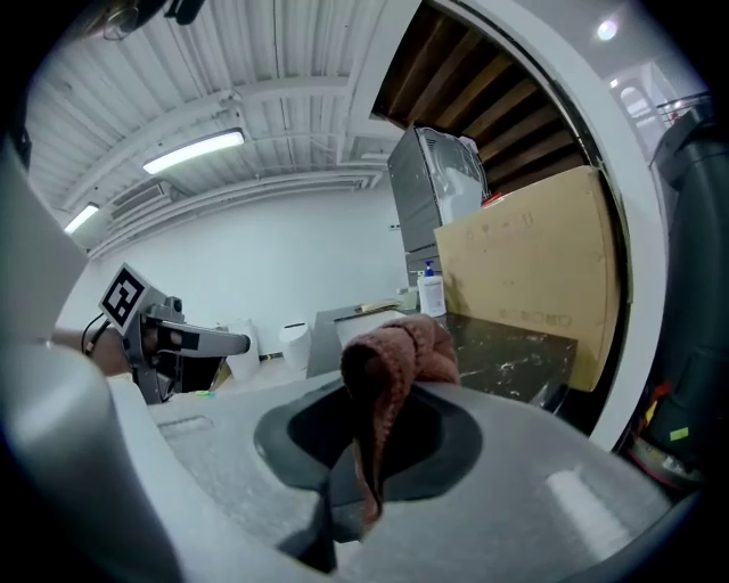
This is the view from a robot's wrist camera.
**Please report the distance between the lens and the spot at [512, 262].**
About 0.36 metres.

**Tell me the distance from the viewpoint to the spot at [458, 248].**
About 0.53 metres.

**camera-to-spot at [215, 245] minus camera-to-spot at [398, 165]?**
About 1.01 metres.

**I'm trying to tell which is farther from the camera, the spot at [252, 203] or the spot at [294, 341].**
The spot at [252, 203].

